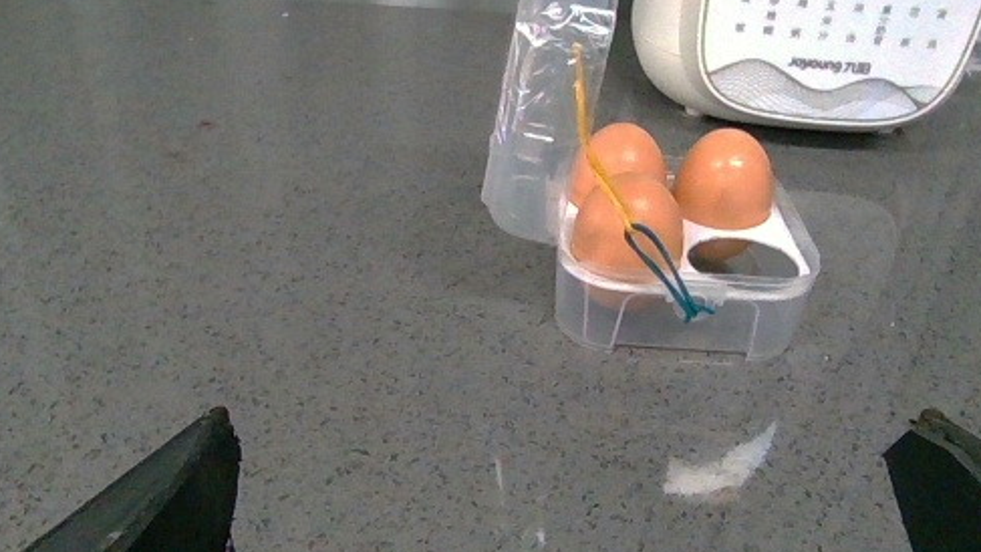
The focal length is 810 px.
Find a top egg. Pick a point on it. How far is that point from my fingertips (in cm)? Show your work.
Where the fingertips would meet: pixel (563, 440), depth ≈ 10.2 cm
Top egg: pixel (724, 188), depth ≈ 33.2 cm
Ahead = object depth - fingertip depth = 33.2 - 10.2 = 23.0 cm
Right of the fingertips ≈ 8.7 cm
Down from the fingertips ≈ -5.5 cm
Straight-line distance = sqrt(ahead^2 + right^2 + down^2) = sqrt(23.0^2 + 8.7^2 + (-5.5)^2) = 25.2 cm
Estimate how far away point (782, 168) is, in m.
0.47
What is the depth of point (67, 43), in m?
0.61
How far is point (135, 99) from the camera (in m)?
0.51
